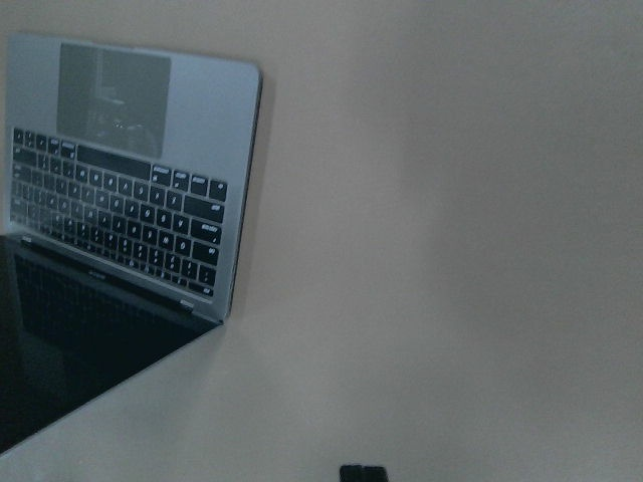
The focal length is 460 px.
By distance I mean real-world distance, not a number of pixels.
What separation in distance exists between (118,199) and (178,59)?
5.48 inches

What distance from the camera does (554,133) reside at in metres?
0.274

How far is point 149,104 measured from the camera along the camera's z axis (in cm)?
39.6

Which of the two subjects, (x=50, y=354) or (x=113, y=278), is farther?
(x=113, y=278)

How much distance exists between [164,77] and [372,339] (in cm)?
27.1

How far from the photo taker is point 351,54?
0.321m

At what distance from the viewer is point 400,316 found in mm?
334

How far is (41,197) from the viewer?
0.473m

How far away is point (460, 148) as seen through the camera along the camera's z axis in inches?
11.75

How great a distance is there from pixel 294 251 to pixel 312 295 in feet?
0.122

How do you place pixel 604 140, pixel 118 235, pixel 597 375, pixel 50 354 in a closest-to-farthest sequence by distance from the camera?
pixel 604 140 < pixel 597 375 < pixel 50 354 < pixel 118 235

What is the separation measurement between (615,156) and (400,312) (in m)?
0.165

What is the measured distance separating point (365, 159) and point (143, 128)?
0.204 m

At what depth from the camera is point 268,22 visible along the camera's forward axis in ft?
1.130

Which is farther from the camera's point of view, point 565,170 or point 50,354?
point 50,354

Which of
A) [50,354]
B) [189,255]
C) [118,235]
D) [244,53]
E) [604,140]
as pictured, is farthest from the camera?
[118,235]

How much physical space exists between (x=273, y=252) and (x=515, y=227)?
181 mm

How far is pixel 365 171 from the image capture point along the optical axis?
1.080 ft

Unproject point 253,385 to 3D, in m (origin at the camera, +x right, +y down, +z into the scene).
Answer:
(-0.059, 0.126, 0.400)

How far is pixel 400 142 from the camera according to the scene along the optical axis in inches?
12.41

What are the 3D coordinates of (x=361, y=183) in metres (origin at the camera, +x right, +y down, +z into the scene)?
(0.027, -0.040, 0.332)

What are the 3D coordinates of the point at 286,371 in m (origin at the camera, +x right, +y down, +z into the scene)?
(-0.030, 0.109, 0.384)

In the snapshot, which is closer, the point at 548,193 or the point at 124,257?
the point at 548,193
